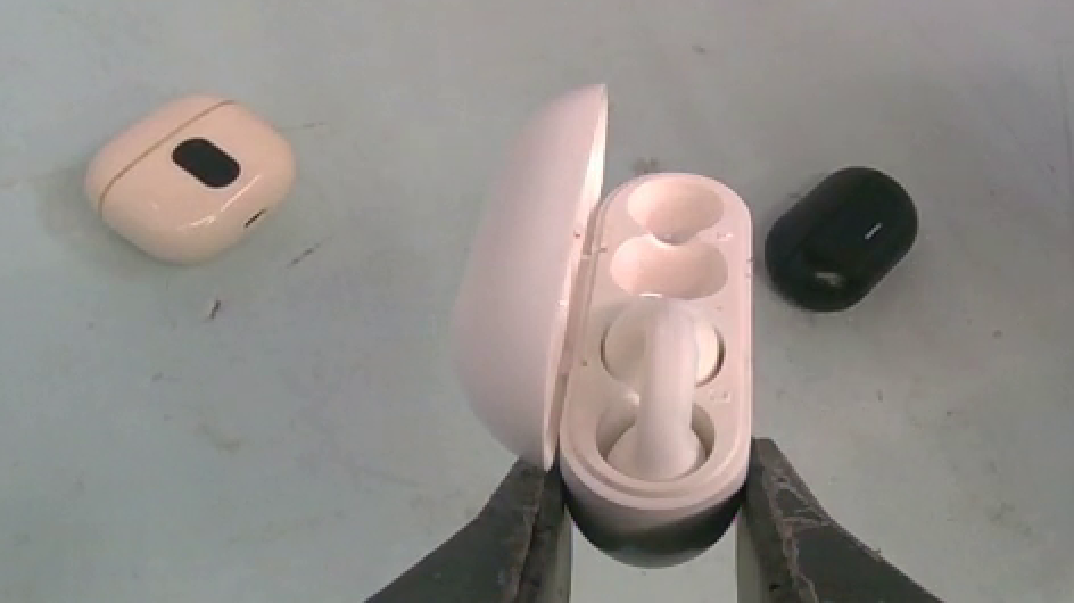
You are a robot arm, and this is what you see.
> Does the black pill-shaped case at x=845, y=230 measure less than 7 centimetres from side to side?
Yes.
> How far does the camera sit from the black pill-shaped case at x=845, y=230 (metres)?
0.334 metres.
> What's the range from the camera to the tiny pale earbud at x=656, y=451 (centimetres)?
12.3 centimetres.
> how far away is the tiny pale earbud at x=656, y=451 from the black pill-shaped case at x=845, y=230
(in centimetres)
22.5 centimetres.
